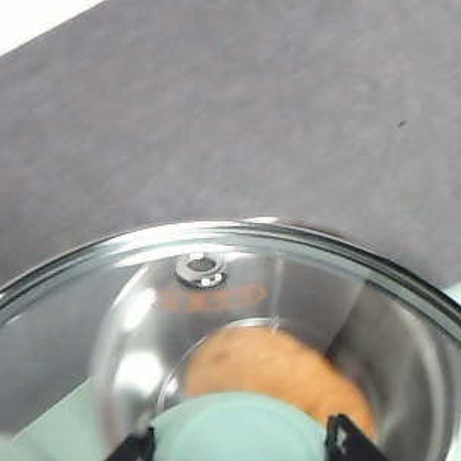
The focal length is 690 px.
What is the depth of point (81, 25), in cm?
61.8
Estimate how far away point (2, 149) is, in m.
0.54
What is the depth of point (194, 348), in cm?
17.8
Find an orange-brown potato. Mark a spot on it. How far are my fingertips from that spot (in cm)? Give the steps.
Where the fingertips would meet: pixel (247, 443), depth ≈ 12.3 cm
Orange-brown potato: pixel (258, 360), depth ≈ 17.8 cm
Ahead = object depth − fingertip depth = 17.8 − 12.3 = 5.5 cm
Right of the fingertips ≈ 0.3 cm
Down from the fingertips ≈ -0.8 cm
Straight-line distance = √(ahead² + right² + down²) = √(5.5² + 0.3² + (-0.8)²) = 5.6 cm
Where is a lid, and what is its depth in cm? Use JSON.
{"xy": [147, 322], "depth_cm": 17.8}
